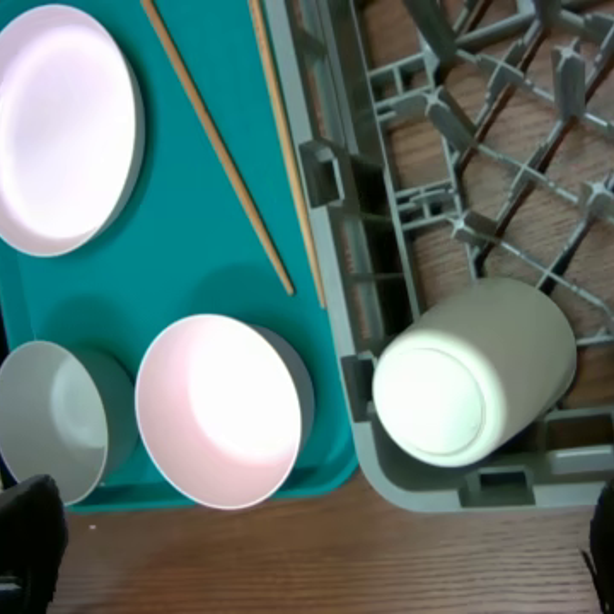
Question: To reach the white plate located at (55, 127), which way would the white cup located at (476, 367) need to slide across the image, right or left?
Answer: Left

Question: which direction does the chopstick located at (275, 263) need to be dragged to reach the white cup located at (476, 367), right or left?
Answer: Right

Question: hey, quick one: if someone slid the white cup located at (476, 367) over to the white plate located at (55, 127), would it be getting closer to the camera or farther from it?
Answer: Farther

